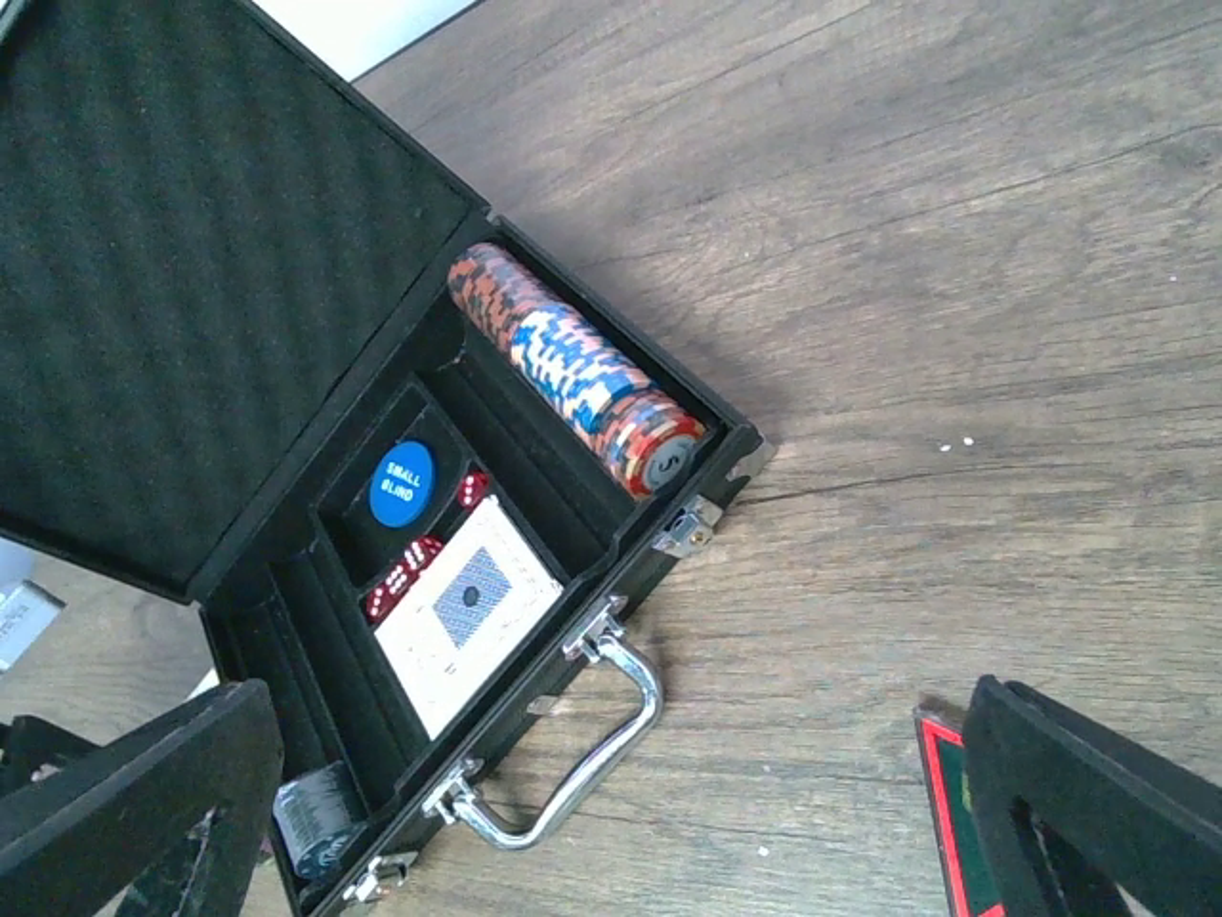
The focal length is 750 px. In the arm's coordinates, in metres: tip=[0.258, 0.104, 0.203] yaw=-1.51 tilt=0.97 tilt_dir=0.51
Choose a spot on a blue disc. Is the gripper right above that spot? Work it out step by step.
Blue disc: pixel (401, 488)
Where the gripper would land: (922, 753)
Gap right in the picture ~ -0.245 m
Gap up in the picture ~ 0.136 m
Picture right, in the arm's axes = (cos(yaw), sin(yaw)) = (cos(-1.51), sin(-1.51)) = (0.061, -0.998)
Picture up, in the arm's axes = (-sin(yaw), cos(yaw)) = (0.998, 0.061)
Move = gap right * picture right + gap up * picture up = -0.245 * (0.061, -0.998) + 0.136 * (0.998, 0.061) = (0.121, 0.253) m
Goal = tip + move = (0.258, 0.104) + (0.121, 0.253) = (0.379, 0.357) m
Distance to move = sqrt(0.121**2 + 0.253**2) = 0.280 m
Lined up (within 0.02 m)? 0.280 >= 0.02, so no
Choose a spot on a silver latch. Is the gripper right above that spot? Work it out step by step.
Silver latch: pixel (690, 530)
Where the gripper would land: (922, 753)
Gap right in the picture ~ -0.067 m
Gap up in the picture ~ 0.079 m
Picture right, in the arm's axes = (cos(yaw), sin(yaw)) = (cos(-1.51), sin(-1.51)) = (0.061, -0.998)
Picture up, in the arm's axes = (-sin(yaw), cos(yaw)) = (0.998, 0.061)
Move = gap right * picture right + gap up * picture up = -0.067 * (0.061, -0.998) + 0.079 * (0.998, 0.061) = (0.075, 0.072) m
Goal = tip + move = (0.258, 0.104) + (0.075, 0.072) = (0.333, 0.176) m
Distance to move = sqrt(0.075**2 + 0.072**2) = 0.104 m
Lined up (within 0.02 m)? 0.104 >= 0.02, so no
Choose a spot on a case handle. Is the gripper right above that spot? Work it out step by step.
Case handle: pixel (455, 801)
Where the gripper would land: (922, 753)
Gap right in the picture ~ -0.178 m
Gap up in the picture ~ -0.017 m
Picture right, in the arm's axes = (cos(yaw), sin(yaw)) = (cos(-1.51), sin(-1.51)) = (0.061, -0.998)
Picture up, in the arm's axes = (-sin(yaw), cos(yaw)) = (0.998, 0.061)
Move = gap right * picture right + gap up * picture up = -0.178 * (0.061, -0.998) + (-0.017) * (0.998, 0.061) = (-0.028, 0.177) m
Goal = tip + move = (0.258, 0.104) + (-0.028, 0.177) = (0.230, 0.281) m
Distance to move = sqrt((-0.028)**2 + 0.177**2) = 0.179 m
Lined up (within 0.02 m)? 0.179 >= 0.02, so no
